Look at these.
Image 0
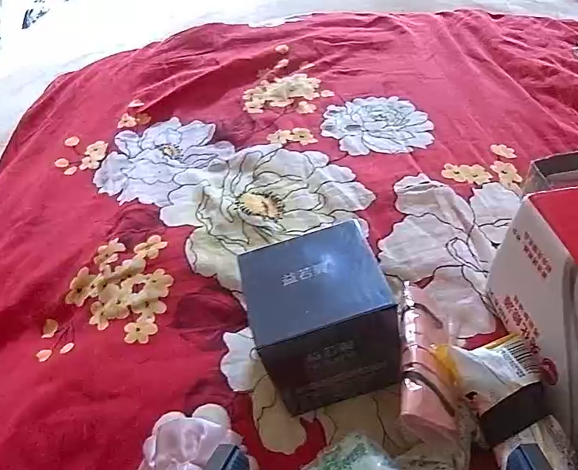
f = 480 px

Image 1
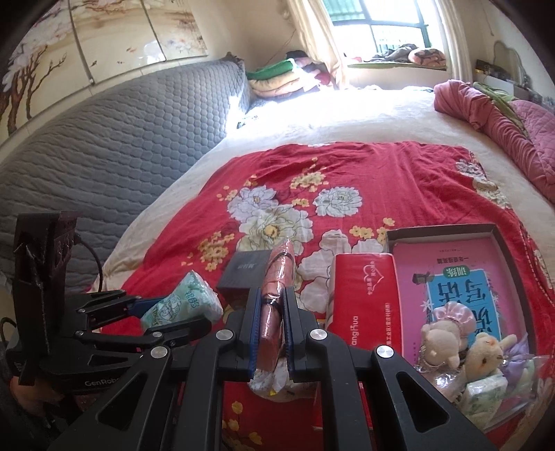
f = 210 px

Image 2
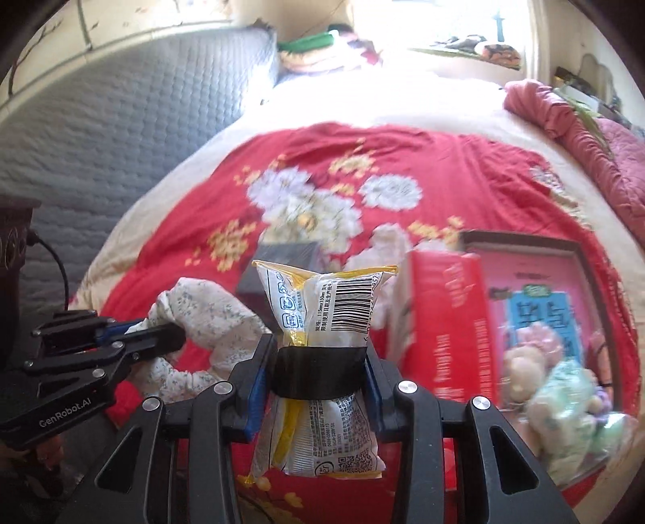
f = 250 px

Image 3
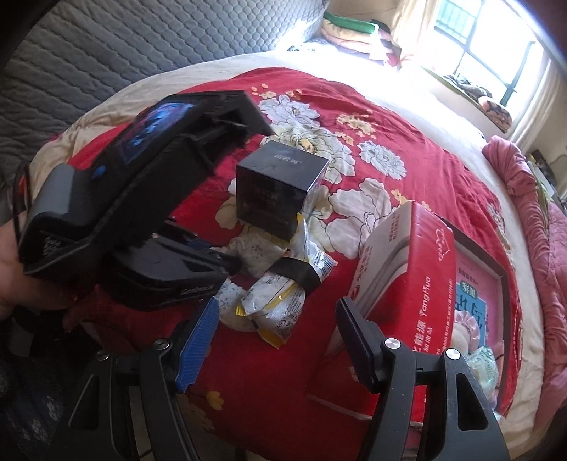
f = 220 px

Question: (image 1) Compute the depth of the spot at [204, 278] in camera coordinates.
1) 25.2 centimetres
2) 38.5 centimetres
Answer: 2

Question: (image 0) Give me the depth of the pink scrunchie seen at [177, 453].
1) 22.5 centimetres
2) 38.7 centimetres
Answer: 1

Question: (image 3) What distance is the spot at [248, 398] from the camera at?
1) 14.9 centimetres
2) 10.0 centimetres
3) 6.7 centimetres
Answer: 1

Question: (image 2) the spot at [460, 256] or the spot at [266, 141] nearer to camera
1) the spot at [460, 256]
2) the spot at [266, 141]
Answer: 1

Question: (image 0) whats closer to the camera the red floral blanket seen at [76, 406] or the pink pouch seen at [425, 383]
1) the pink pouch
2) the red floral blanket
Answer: 1

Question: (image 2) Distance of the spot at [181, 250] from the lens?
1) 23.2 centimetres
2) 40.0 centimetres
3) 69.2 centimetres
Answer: 2

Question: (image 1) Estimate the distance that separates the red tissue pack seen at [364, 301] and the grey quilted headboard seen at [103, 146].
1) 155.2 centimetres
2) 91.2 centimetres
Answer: 2

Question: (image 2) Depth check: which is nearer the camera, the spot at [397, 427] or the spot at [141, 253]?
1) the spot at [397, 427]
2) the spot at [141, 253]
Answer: 1

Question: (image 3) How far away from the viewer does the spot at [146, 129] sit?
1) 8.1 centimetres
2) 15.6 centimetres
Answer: 1

